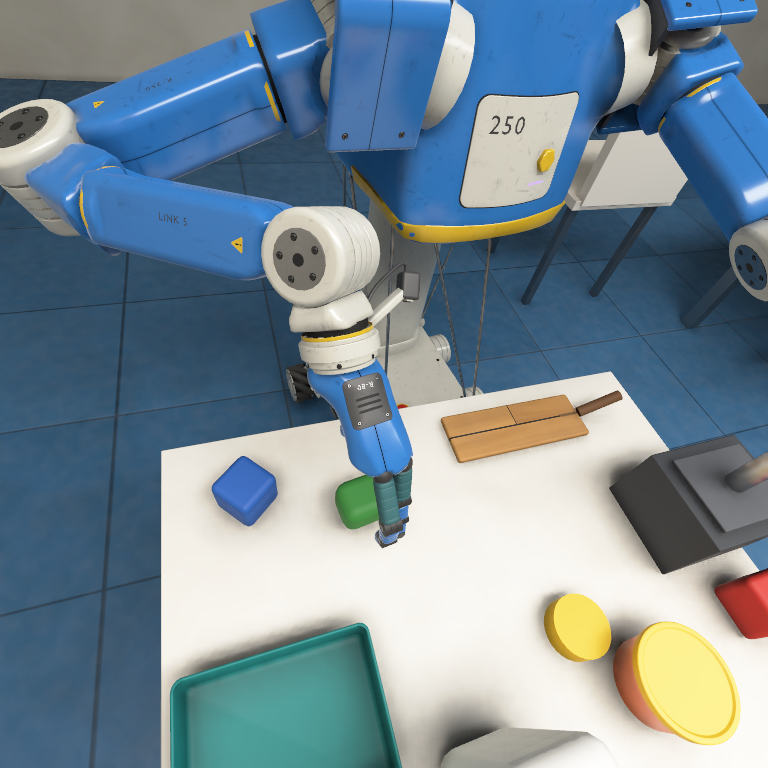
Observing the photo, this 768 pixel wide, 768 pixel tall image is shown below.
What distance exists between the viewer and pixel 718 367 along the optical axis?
5.876ft

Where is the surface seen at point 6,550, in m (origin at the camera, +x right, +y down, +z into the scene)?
(-0.915, 0.404, 1.052)

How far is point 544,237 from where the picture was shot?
222.0 cm

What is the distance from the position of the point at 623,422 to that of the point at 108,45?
3.361m

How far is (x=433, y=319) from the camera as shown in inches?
68.59

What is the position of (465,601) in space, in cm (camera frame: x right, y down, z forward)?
(9.4, 25.0, 49.8)

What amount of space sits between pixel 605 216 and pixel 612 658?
2.518 meters

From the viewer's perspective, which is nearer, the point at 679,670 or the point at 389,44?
the point at 389,44

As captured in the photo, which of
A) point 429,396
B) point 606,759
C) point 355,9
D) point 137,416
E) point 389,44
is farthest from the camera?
point 137,416

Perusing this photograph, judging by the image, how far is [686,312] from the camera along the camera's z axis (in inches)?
78.38

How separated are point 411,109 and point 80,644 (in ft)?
4.005

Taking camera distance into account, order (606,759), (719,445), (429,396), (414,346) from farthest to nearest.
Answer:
(414,346)
(429,396)
(719,445)
(606,759)

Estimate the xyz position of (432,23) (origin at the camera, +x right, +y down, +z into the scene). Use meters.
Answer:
(0.042, -0.313, 0.376)

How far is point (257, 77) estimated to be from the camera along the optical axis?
1.363 feet

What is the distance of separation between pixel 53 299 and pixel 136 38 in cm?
198.2

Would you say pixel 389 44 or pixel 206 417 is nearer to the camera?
pixel 389 44

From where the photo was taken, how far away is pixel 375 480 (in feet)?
1.157

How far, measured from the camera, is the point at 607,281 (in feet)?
6.751

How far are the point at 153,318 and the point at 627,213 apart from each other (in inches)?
99.35

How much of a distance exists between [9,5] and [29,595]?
9.886ft

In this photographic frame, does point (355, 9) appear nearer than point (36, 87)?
Yes

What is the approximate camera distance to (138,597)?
40.50 inches

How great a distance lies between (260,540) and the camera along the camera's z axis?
1.671 ft
